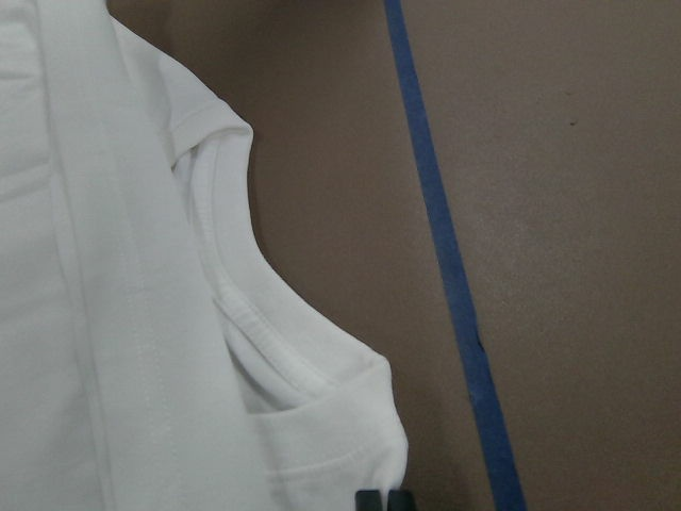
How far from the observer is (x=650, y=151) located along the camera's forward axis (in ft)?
0.75

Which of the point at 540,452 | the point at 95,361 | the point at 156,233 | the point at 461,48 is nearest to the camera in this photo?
the point at 540,452

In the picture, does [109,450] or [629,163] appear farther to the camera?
[629,163]

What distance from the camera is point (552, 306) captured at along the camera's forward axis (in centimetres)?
19.5

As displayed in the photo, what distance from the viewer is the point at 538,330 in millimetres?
191

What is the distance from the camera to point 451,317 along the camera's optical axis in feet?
0.65

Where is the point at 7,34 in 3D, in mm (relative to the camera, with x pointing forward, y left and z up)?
(312, 213, 140)

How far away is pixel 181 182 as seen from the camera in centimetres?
24.5

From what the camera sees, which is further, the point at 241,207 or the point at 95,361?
the point at 241,207

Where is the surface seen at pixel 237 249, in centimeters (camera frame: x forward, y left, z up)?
(22.1, 4.7, 0.2)

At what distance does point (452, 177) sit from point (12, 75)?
278 millimetres

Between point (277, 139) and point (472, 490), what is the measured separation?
182mm

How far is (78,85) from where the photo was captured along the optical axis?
0.26m

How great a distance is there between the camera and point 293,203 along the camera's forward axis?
0.763 ft

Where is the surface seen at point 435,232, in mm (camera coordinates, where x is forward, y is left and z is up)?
(218, -42, 9)

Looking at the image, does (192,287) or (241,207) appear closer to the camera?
(192,287)

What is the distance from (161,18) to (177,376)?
0.809ft

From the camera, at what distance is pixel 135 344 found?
0.628 ft

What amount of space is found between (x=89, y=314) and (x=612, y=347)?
0.21 meters

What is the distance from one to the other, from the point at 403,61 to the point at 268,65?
0.08 metres

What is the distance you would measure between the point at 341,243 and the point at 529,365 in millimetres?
91

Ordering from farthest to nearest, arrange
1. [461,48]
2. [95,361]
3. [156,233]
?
[461,48] > [156,233] > [95,361]

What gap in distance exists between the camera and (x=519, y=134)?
241 millimetres
